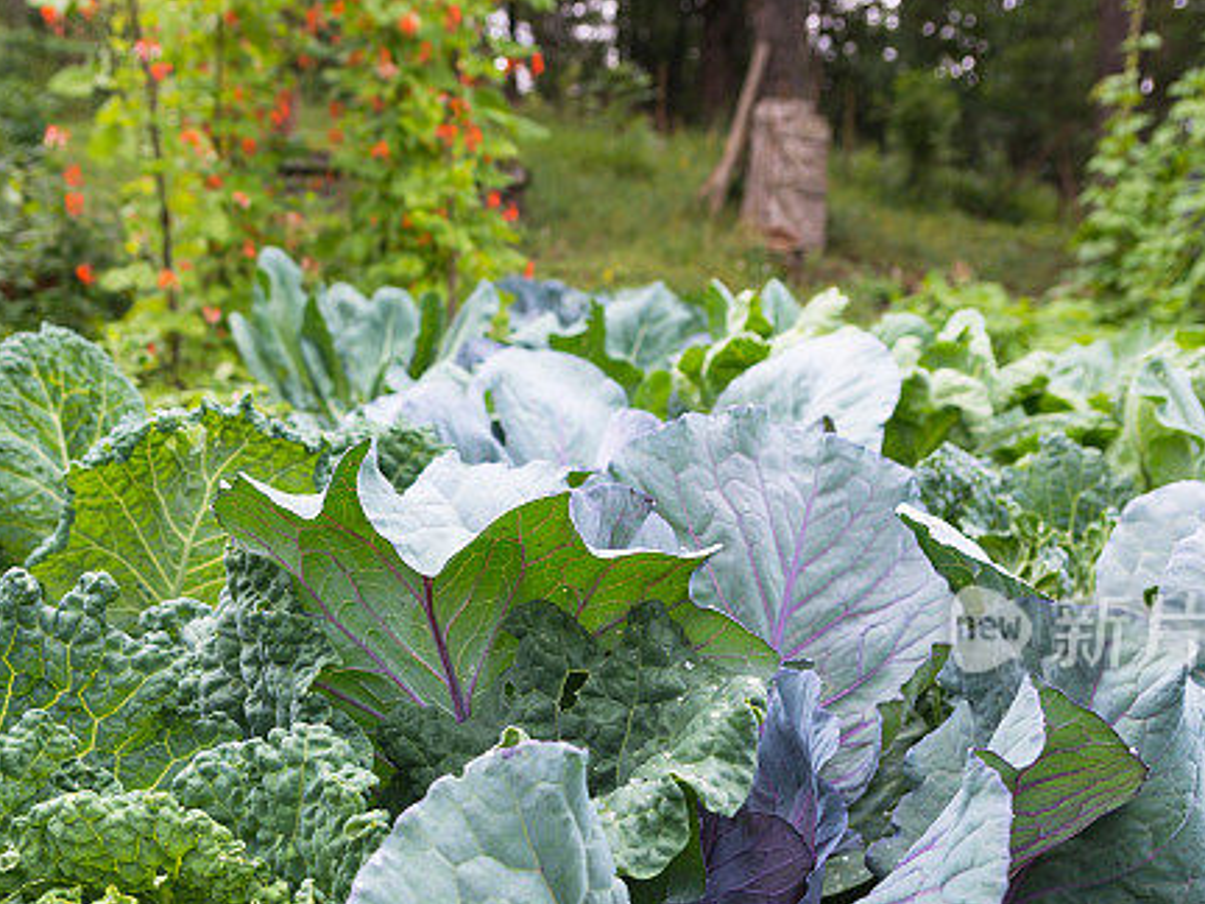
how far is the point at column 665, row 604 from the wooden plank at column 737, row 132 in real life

About 419.4 centimetres

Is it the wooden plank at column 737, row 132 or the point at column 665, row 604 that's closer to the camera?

The point at column 665, row 604

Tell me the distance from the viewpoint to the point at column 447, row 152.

About 250.4 centimetres

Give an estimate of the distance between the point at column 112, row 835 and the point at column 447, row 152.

About 180.3 centimetres

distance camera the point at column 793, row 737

About 109.4 centimetres

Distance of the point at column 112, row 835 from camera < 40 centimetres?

Nope

